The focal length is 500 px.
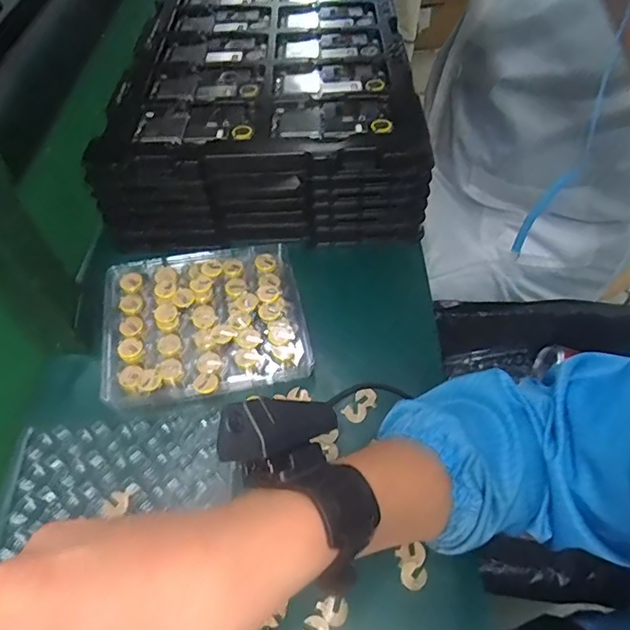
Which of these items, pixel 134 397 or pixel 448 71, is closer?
pixel 134 397

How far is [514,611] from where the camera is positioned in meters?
0.48

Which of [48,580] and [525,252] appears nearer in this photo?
[48,580]

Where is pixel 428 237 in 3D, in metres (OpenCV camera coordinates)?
(0.156, -0.106, 0.688)

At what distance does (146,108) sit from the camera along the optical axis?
1.763 ft

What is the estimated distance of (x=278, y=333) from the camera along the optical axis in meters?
0.43

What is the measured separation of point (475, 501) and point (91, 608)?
0.21 m

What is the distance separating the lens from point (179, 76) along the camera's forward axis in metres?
0.58

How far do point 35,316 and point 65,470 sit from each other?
0.12 m

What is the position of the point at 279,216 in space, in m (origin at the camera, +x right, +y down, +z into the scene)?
(-0.036, -0.103, 0.522)

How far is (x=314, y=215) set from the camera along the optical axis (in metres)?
0.51

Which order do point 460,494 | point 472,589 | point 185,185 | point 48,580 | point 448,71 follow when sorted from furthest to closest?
1. point 448,71
2. point 185,185
3. point 472,589
4. point 460,494
5. point 48,580

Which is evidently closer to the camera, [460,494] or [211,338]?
[460,494]

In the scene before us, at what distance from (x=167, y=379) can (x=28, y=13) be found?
0.96 meters

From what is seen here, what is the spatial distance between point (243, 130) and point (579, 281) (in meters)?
0.52

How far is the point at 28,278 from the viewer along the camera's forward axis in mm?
365

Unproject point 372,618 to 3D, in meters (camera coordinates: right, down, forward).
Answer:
(0.039, 0.203, 0.336)

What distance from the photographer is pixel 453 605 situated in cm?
34.5

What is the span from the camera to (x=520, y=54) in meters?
0.56

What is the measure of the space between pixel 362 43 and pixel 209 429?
494mm

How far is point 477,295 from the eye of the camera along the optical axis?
692mm

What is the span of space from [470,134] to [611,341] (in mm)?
321

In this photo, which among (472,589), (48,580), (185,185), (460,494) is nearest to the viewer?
(48,580)
